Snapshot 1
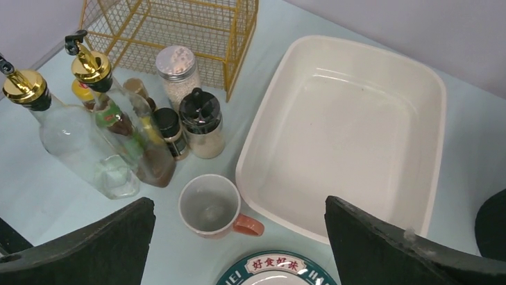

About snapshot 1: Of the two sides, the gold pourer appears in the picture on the left.
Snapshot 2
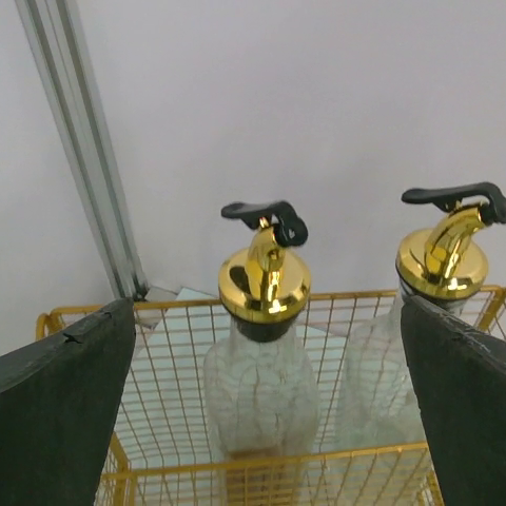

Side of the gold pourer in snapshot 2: right.
